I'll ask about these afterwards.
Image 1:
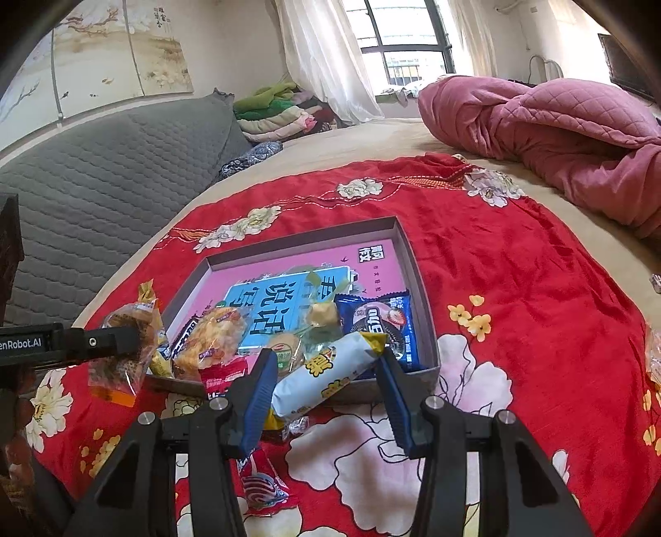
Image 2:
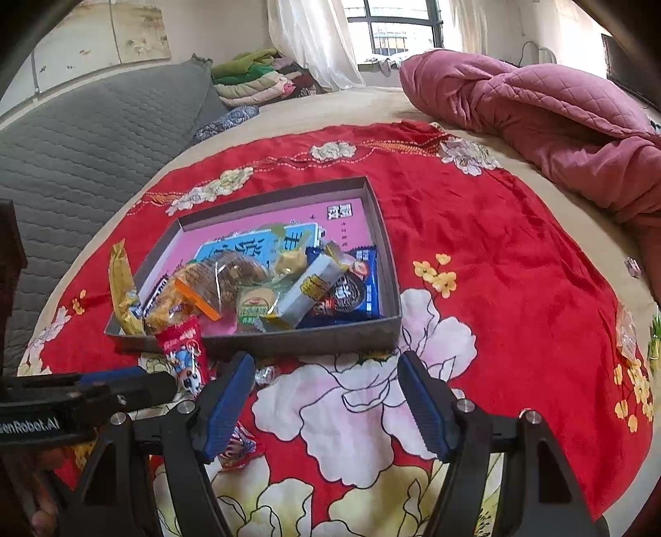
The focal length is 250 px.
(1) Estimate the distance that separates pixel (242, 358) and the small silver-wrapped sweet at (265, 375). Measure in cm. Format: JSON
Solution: {"answer_cm": 7.6}
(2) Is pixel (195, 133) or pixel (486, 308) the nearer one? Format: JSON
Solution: {"answer": "pixel (486, 308)"}
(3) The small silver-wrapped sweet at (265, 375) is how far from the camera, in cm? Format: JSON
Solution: {"answer_cm": 17.8}
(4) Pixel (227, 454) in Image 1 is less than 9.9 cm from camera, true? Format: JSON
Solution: {"answer": true}
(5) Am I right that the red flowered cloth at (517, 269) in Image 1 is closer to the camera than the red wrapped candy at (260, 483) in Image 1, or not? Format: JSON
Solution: {"answer": false}
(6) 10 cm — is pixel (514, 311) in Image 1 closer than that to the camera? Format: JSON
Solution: {"answer": false}
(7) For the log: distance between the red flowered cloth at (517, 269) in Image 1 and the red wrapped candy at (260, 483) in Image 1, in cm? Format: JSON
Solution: {"answer_cm": 31.0}
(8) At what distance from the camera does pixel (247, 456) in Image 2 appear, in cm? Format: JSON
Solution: {"answer_cm": 13.5}
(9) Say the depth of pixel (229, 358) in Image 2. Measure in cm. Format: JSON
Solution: {"answer_cm": 18.9}
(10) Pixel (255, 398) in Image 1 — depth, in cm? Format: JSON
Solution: {"answer_cm": 8.3}
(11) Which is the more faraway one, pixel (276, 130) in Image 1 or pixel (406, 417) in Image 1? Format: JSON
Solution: {"answer": "pixel (276, 130) in Image 1"}
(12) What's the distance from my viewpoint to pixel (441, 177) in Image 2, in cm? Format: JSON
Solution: {"answer_cm": 33.4}
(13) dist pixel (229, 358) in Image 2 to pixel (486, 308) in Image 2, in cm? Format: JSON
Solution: {"answer_cm": 21.4}
